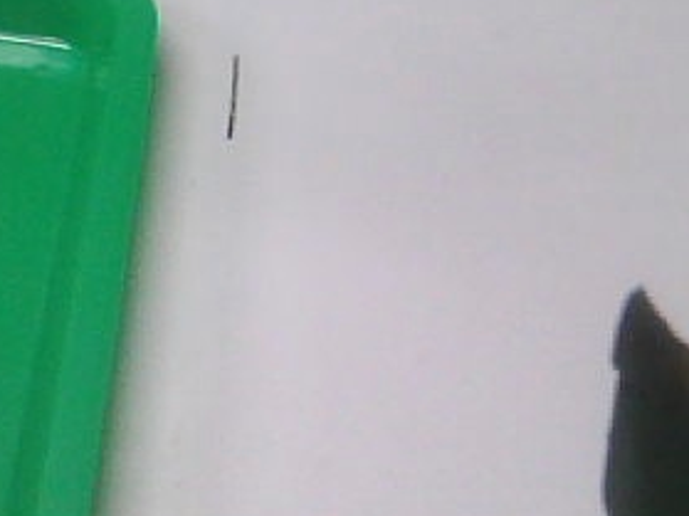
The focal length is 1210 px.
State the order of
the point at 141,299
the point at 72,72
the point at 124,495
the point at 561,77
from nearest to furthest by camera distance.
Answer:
the point at 124,495 < the point at 141,299 < the point at 72,72 < the point at 561,77

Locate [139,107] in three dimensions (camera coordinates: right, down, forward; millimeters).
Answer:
(-66, -48, 387)

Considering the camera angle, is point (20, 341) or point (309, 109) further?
point (309, 109)

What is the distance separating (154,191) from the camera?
40.5cm

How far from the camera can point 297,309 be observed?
0.394 m

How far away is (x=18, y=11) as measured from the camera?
1.363 feet

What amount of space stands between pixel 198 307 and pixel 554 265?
0.123 m

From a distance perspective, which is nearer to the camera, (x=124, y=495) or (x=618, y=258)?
(x=124, y=495)

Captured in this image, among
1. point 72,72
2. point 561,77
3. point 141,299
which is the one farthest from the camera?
point 561,77

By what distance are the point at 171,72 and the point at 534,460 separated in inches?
7.08

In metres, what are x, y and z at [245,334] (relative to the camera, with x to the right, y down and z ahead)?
(-0.031, 0.024, 0.386)

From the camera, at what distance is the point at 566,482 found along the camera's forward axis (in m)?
0.384

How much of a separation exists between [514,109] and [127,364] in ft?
0.579

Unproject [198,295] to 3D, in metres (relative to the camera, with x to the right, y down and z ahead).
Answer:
(-0.046, 0.012, 0.389)

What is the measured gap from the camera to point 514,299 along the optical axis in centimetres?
41.3

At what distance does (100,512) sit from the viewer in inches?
13.72

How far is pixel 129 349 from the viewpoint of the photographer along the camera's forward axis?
37.5 centimetres

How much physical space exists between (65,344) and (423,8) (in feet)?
0.682

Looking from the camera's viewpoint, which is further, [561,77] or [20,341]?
[561,77]

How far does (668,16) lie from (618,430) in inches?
16.04

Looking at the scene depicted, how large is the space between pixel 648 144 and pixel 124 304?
20.3cm

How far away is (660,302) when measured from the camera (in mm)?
424

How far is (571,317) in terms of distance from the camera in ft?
1.357
